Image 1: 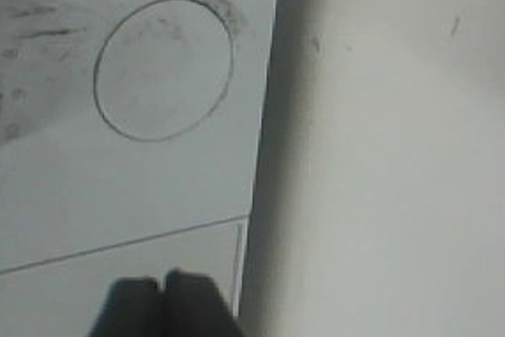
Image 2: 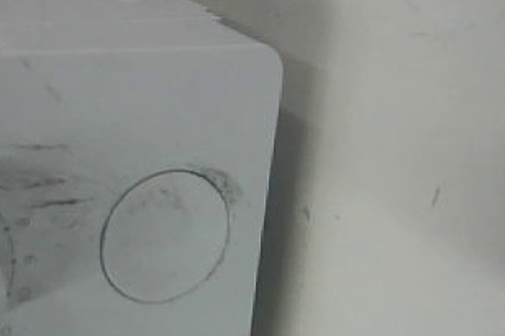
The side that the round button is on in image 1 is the left.
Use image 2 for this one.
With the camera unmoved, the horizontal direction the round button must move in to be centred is right.
